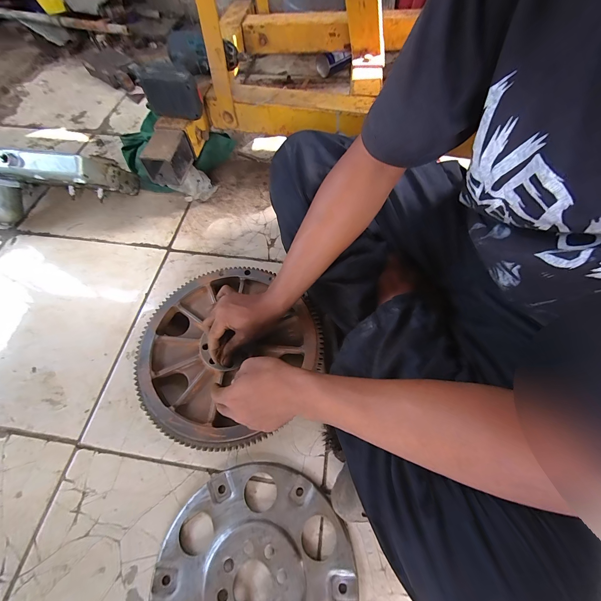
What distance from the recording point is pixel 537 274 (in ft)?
0.821

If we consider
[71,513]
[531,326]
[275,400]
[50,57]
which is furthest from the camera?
[50,57]

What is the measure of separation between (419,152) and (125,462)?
0.596 metres

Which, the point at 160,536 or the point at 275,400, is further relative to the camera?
the point at 160,536

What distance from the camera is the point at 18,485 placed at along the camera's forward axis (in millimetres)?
404

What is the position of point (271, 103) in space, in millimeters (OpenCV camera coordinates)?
(-64, -441, 597)

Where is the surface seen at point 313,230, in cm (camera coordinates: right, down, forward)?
(1.8, -9.9, 38.0)

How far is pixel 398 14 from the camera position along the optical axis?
781mm

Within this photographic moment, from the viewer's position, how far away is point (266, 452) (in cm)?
42.7

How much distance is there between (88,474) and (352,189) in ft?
1.887

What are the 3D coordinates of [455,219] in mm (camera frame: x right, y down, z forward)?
(244, -128, 421)

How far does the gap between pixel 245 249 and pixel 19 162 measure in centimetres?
47.1

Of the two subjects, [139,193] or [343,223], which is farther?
[139,193]

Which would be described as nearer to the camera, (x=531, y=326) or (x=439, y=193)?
(x=531, y=326)

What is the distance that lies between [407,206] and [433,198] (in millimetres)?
39

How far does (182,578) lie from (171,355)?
0.300 m

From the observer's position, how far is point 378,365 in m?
0.356

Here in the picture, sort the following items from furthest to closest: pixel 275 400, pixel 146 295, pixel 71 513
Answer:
pixel 146 295 > pixel 71 513 > pixel 275 400

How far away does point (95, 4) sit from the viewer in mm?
947

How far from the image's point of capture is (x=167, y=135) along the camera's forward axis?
0.555 m

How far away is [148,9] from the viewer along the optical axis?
1098 mm

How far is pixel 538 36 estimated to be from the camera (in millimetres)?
174

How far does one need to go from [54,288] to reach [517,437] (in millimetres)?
786
